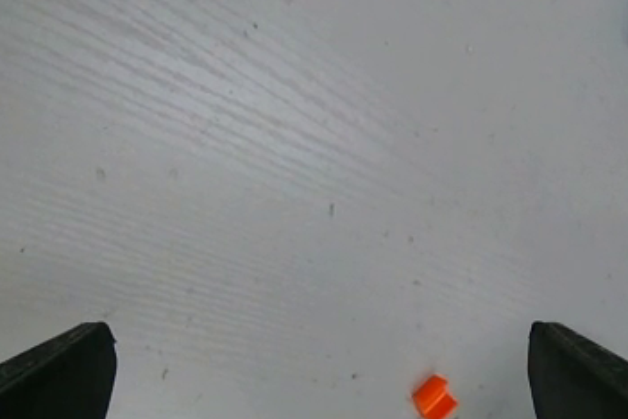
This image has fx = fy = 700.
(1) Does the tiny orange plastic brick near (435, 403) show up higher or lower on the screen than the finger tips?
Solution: lower
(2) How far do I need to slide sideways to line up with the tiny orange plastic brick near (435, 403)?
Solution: 4.8 centimetres right
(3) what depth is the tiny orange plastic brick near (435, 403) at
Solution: ~32.1 centimetres
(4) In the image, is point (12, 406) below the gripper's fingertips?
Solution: yes
